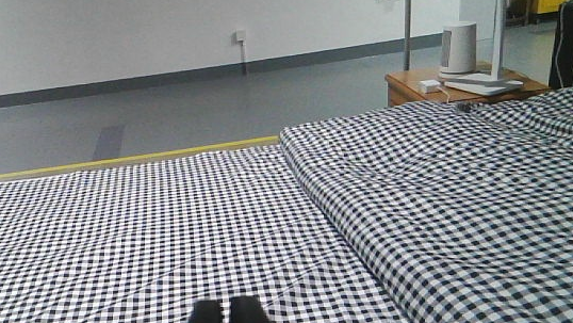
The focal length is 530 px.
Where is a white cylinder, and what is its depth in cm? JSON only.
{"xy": [458, 46], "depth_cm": 191.1}
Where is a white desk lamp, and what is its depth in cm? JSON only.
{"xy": [479, 83], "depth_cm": 180.0}
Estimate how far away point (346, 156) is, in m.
1.27
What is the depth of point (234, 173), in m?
1.39
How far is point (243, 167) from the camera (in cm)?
142.0
